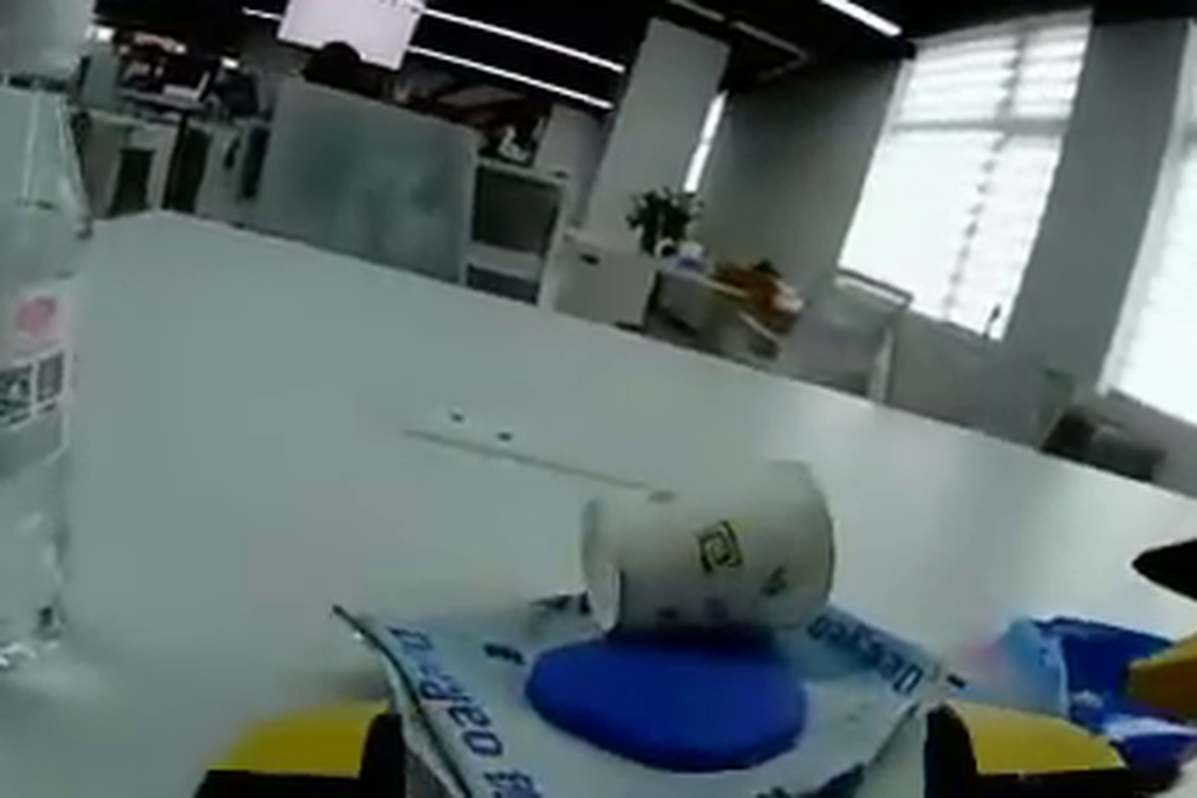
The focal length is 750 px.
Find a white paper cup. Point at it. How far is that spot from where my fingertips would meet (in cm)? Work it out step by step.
Where the fingertips would meet: pixel (666, 659), depth ≈ 12.4 cm
White paper cup: pixel (740, 558), depth ≈ 26.4 cm
Forward = object depth - fingertip depth = 26.4 - 12.4 = 14.0 cm
Right of the fingertips ≈ 2.4 cm
Down from the fingertips ≈ 1.7 cm
Distance = √(forward² + right² + down²) = √(14.0² + 2.4² + 1.7²) = 14.3 cm
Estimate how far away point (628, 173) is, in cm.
541.2
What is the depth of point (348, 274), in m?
0.819
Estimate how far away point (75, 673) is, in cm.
14.7
